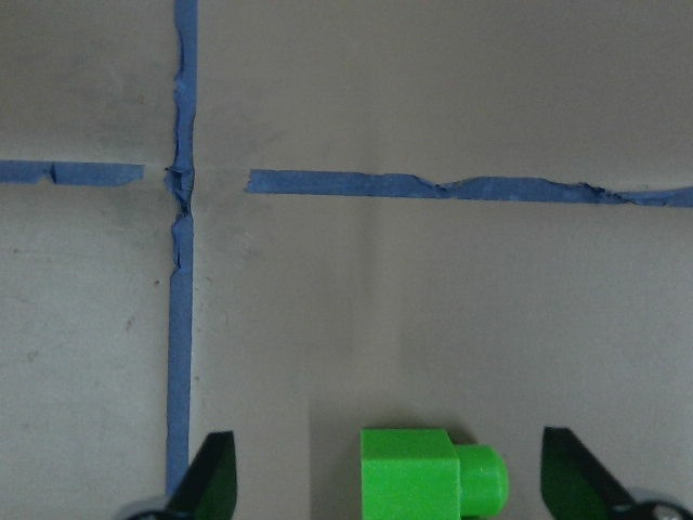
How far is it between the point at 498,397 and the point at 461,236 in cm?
7.2

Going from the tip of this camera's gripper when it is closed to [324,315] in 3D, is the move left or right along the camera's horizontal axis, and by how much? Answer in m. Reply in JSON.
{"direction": "left", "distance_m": 0.023}

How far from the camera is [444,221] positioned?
217mm

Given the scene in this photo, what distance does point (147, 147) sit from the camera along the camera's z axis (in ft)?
0.715

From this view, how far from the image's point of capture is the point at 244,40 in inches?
8.47

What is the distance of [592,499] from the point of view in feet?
0.375

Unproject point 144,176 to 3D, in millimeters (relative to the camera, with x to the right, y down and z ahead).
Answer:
(-91, -35, 219)

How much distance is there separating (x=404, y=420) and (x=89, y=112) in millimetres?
193

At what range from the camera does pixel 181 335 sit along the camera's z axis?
0.222 metres

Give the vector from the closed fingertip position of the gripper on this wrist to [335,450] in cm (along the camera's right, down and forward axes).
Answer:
(-1.9, 2.6, 6.3)

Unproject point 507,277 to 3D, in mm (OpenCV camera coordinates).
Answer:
(67, 9, 218)

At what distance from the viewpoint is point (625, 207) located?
21.6 cm

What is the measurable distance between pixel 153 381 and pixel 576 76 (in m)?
0.228

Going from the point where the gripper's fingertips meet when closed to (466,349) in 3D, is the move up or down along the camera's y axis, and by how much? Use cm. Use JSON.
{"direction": "up", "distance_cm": 1.9}

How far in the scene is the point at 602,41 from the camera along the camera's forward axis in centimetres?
21.2

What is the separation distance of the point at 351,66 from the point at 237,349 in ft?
0.435

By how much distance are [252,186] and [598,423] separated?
0.184 m

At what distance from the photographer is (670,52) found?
21.2 centimetres

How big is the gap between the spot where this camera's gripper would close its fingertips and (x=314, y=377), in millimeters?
68

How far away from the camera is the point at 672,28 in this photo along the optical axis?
211 millimetres

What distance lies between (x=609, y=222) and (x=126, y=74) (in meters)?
0.219

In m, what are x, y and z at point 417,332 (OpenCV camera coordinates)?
(0.028, 0.033, 0.220)
